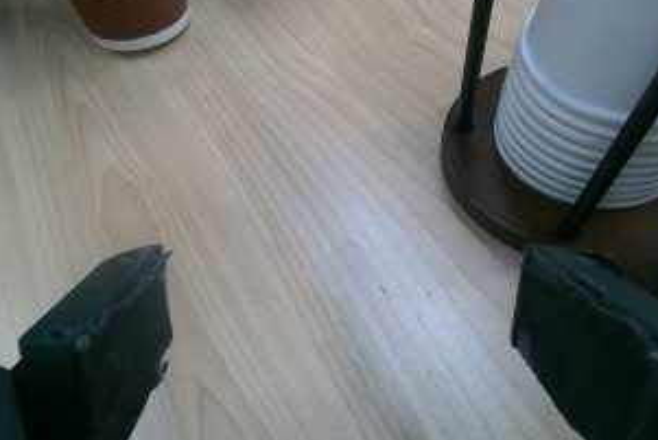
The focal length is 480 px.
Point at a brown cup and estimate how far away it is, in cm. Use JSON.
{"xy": [134, 14], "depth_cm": 26.7}
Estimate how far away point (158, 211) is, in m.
0.226
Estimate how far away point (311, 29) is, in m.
0.279
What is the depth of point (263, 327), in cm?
18.9
